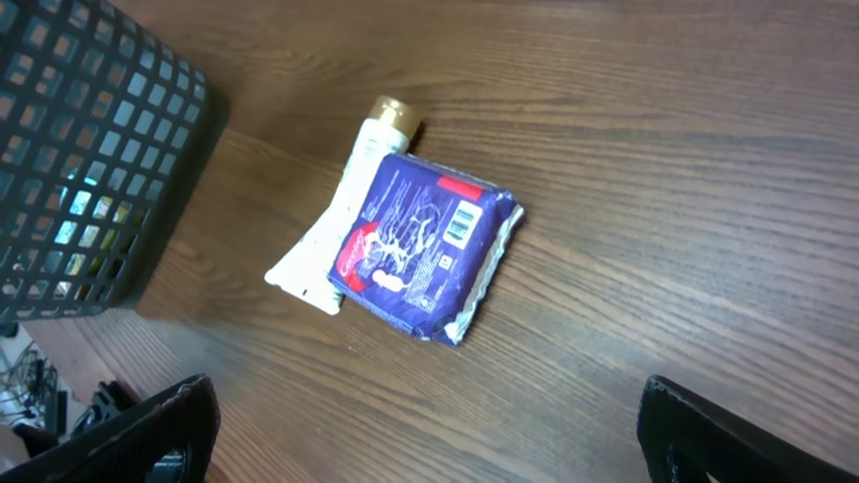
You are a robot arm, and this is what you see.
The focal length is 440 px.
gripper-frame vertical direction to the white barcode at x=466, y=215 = down
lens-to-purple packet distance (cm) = 33.5
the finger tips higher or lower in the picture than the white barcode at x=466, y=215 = lower
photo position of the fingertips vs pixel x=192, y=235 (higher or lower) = lower
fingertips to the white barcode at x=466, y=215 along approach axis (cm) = 23.1
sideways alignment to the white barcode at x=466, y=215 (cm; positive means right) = 2.9
